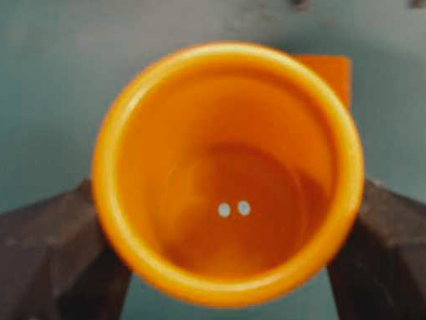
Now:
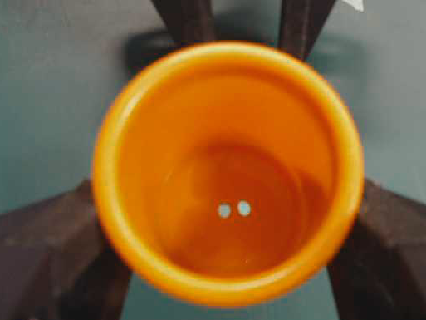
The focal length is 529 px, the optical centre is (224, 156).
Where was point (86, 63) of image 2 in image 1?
[133, 39]
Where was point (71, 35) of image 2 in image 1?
[118, 9]
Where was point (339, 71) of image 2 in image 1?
[399, 59]
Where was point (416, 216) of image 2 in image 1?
on the gripper
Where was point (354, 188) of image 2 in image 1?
moved
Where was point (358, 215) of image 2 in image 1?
on the gripper
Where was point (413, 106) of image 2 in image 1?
out of view
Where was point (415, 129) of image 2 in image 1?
out of view
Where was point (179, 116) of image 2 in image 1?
moved
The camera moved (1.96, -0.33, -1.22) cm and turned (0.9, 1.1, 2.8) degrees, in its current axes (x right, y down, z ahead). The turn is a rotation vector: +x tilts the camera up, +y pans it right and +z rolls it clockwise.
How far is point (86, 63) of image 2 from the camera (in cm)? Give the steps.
Match in image 1: (133, 39)
Lens distortion: small
Corrected for the turn = (133, 39) rotated by (-0.9, -1.1, -2.8) degrees = (117, 52)
Disparity in x = 117 − 86 = 31 px
Pixels from centre = 117 − 224 = -107 px
Depth = (focal length × move right − pixels from centre × move ahead) ÷ disparity = (529 × 1.96 − (-107) × (-1.22)) ÷ 31 = (1036.84 − 130.54) ÷ 31 = 906.3 ÷ 31 = 29.2 cm
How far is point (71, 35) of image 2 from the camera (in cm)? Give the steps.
Match in image 1: (118, 9)
Lens distortion: small
Corrected for the turn = (118, 9) rotated by (-0.9, -1.1, -2.8) degrees = (101, 23)
Disparity in x = 101 − 71 = 30 px
Pixels from centre = 101 − 224 = -123 px
Depth = (focal length × move right − pixels from centre × move ahead) ÷ disparity = (529 × 1.96 − (-123) × (-1.22)) ÷ 30 = (1036.84 − 150.06) ÷ 30 = 886.78 ÷ 30 = 29.6 cm
